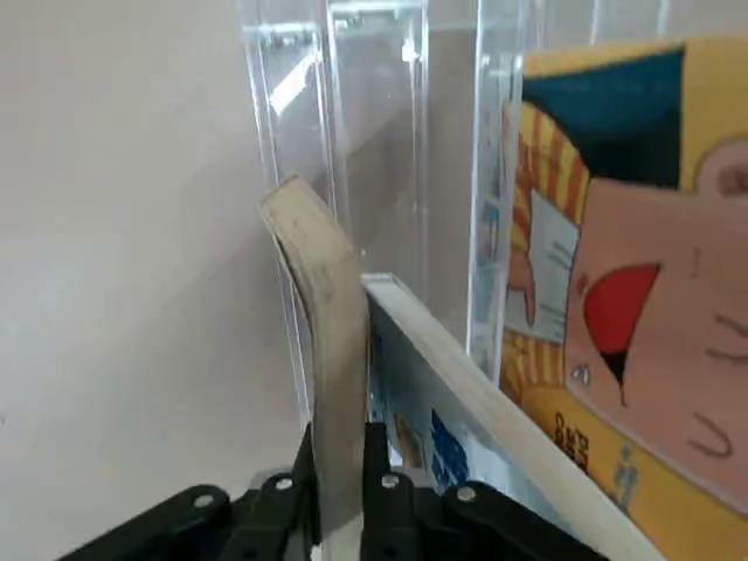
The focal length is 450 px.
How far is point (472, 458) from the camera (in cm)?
16.3
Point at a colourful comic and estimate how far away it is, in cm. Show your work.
Location: (624, 353)
Edges: (624, 46), (624, 512)
Size in pixels = 512 − 46 = 466 px
Physical size ≈ 11.0 cm
Distance = focal length × physical size / size in pixels = 450 × 11.0 / 466 = 10.6 cm
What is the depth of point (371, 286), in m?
0.248
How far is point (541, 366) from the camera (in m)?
0.143
